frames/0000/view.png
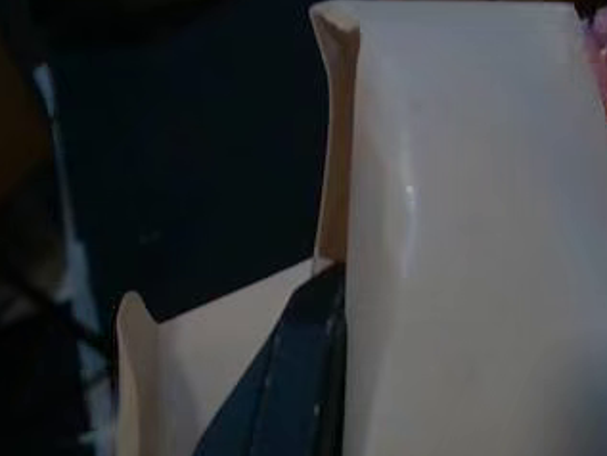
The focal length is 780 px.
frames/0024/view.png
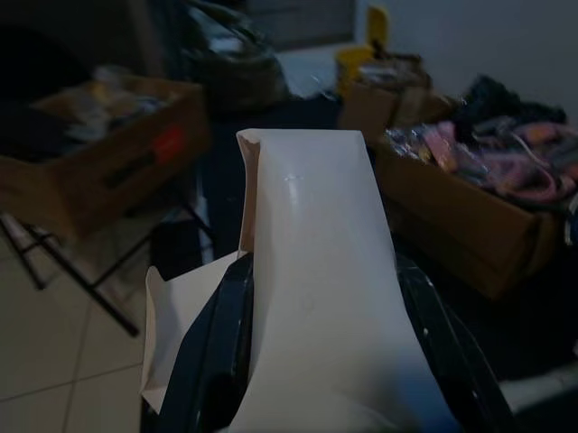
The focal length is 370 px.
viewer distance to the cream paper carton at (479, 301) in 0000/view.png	7.4 cm
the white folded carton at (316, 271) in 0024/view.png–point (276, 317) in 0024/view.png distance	1.2 cm
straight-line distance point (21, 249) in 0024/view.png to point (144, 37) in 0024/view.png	68.2 cm
